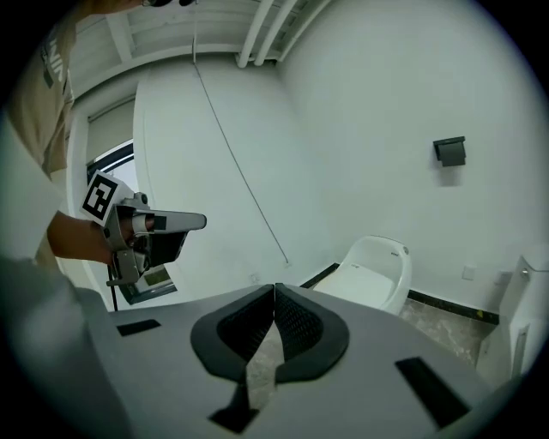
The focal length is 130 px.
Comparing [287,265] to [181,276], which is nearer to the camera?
[181,276]

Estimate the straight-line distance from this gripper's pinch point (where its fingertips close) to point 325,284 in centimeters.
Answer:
72.1

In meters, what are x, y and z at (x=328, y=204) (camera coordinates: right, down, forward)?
(0.552, -0.160, 1.290)

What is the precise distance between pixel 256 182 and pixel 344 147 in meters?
0.786

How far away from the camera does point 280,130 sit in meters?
1.126

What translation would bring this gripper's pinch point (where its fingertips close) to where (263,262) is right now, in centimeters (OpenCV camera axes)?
(-9.2, 31.5, 96.0)

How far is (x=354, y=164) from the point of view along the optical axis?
876 millimetres

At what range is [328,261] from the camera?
1400 millimetres

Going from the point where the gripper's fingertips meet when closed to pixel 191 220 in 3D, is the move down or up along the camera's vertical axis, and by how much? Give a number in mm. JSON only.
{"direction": "up", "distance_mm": 52}

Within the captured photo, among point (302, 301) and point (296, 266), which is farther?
point (296, 266)

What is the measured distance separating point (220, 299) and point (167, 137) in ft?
4.056

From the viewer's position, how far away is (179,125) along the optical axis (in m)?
0.754

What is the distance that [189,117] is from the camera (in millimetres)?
778

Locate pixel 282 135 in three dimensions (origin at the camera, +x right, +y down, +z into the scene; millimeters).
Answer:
(71, -833, 1134)

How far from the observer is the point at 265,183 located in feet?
3.504

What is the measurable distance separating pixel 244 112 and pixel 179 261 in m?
1.360

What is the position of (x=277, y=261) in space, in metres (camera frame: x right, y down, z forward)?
(0.019, 0.369, 1.119)

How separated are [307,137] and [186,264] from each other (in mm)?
1616

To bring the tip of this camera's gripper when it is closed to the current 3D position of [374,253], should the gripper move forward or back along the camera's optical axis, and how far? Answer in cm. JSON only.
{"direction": "forward", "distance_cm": 54.4}

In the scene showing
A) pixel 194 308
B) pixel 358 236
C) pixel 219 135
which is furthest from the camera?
pixel 358 236

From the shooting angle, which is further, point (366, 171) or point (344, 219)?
point (344, 219)

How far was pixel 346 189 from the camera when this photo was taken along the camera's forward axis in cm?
102.7

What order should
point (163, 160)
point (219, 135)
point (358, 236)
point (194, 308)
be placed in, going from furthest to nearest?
point (358, 236) > point (219, 135) > point (163, 160) > point (194, 308)

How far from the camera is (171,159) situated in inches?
29.74

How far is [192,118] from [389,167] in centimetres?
151.7

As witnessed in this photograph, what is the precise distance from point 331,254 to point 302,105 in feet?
5.520

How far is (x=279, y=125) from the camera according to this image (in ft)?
3.670
